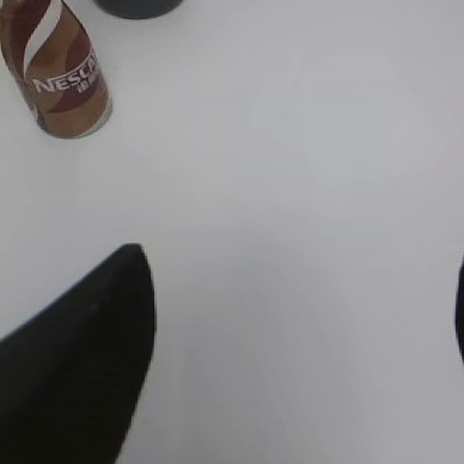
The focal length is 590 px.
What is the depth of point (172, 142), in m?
0.439
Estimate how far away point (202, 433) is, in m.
0.321
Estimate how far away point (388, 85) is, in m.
0.479
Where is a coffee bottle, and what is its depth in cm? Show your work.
Pixel: (48, 54)
Edge pixels: (0, 43), (68, 8)
Apparent size = √((68 - 0)² + (43 - 8)²) = 76 px
True size ≈ 4.7 cm
Distance from the camera = focal length × true size / apparent size = 590 × 4.7 / 76 = 36.5 cm
